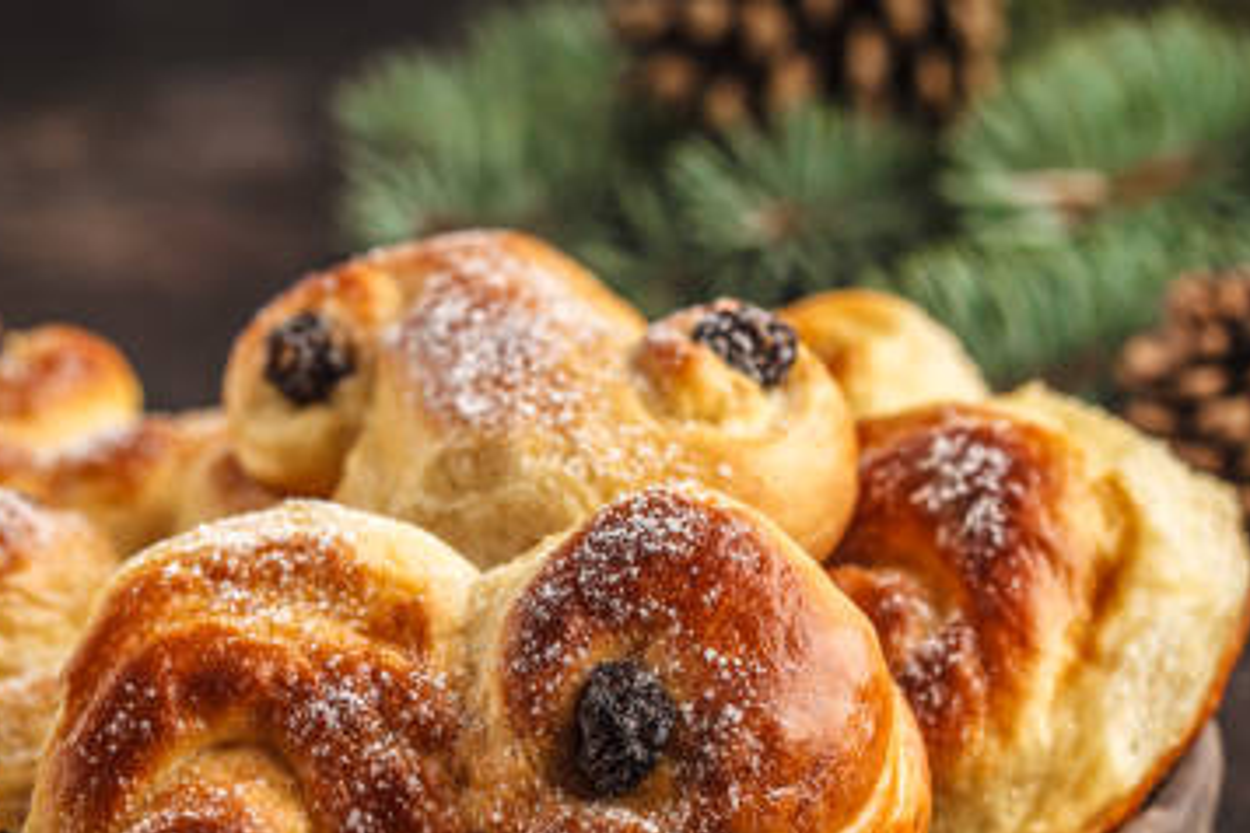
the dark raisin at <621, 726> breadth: 0.5 in
